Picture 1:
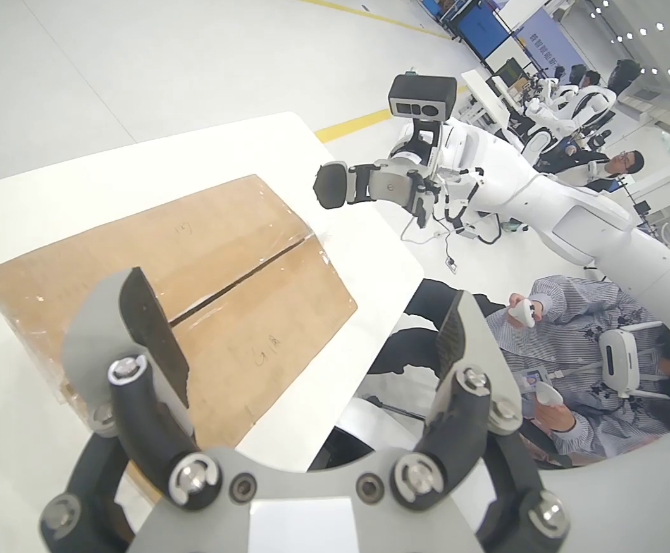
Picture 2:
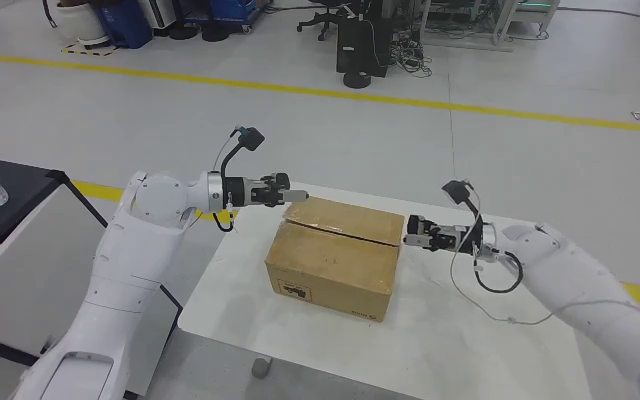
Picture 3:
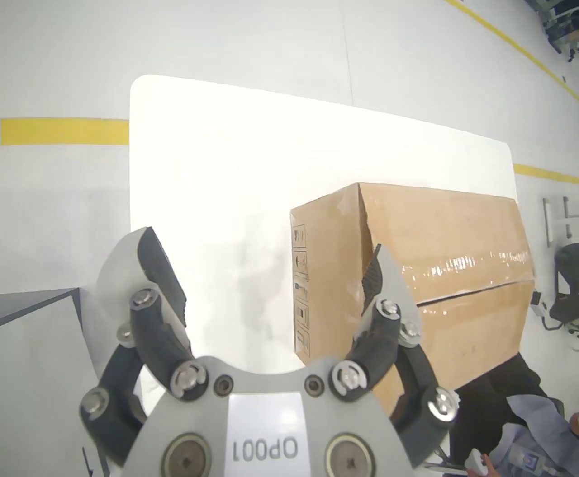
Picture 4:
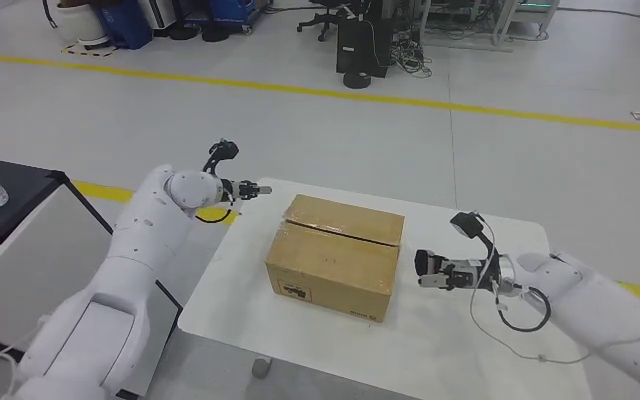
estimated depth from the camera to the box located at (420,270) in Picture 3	216 mm
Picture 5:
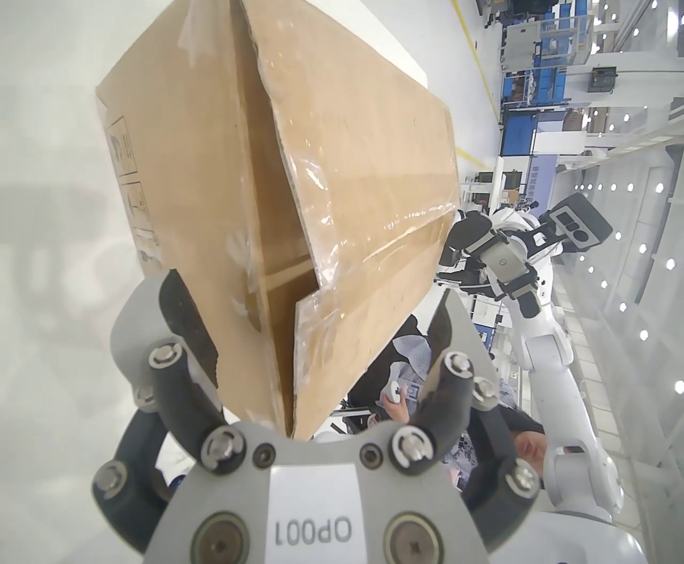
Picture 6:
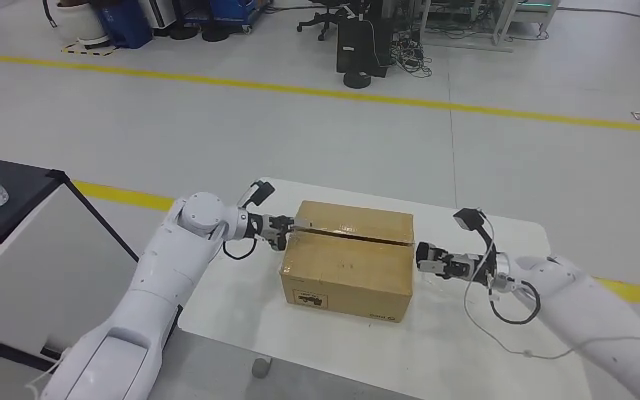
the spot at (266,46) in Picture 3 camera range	1025 mm
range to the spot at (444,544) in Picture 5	47 mm
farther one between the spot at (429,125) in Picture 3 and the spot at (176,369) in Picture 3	the spot at (429,125) in Picture 3
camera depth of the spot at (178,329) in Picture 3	79 mm
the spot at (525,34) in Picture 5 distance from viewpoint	4602 mm
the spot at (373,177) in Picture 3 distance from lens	419 mm
